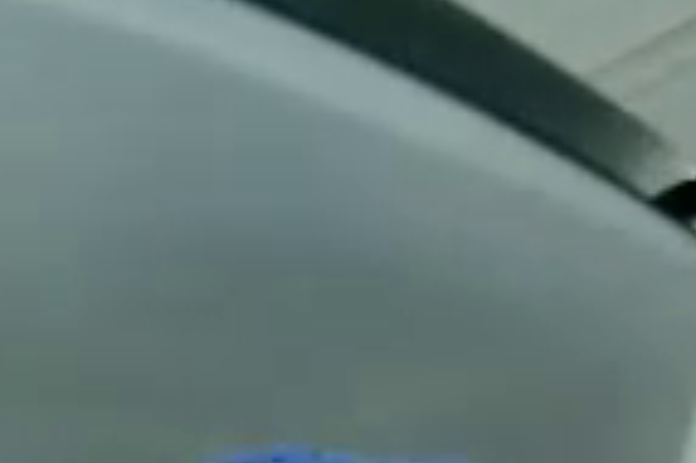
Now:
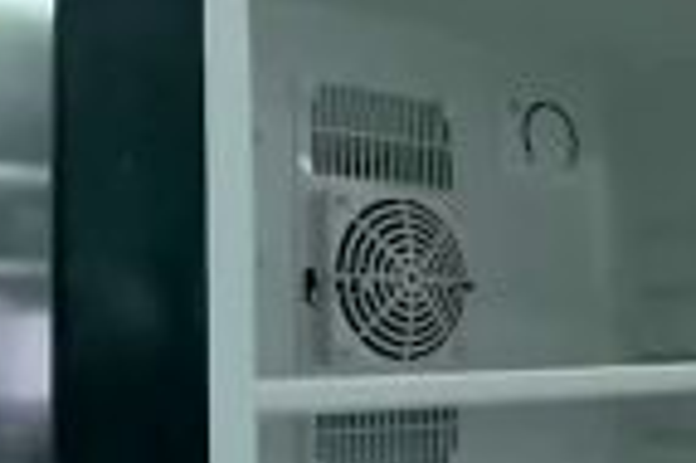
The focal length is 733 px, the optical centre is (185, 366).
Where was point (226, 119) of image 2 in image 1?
moved
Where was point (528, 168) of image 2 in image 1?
out of view
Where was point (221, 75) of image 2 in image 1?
moved
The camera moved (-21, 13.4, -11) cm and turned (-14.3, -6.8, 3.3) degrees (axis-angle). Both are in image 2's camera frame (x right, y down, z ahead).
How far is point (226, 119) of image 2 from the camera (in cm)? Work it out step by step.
Same point in image 1: it moved, so can't triangulate
Estimated depth ~ 10.1 cm
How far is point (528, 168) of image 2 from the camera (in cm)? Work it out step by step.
Same point in image 1: out of view, so can't triangulate
Estimated depth ~ 39.8 cm
